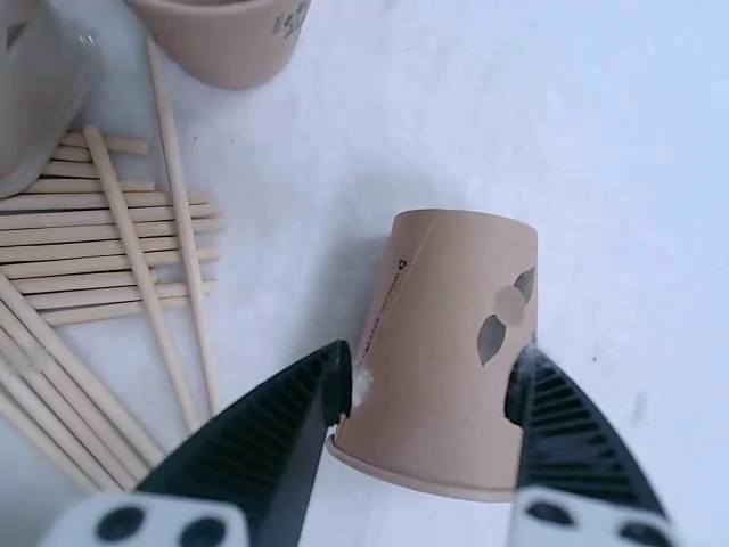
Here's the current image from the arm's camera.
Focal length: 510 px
The camera's distance to the spot at <707, 100> comes out to 0.24 m.
The camera's distance to the tipped-over tan cup at pixel <450, 331> comes out to 0.15 m.
The camera's distance to the spot at <311, 226> comes out to 0.21 m.
The camera's distance to the spot at <148, 137> comes out to 0.20 m.
The camera's distance to the spot at <51, 115> comes out to 0.18 m.
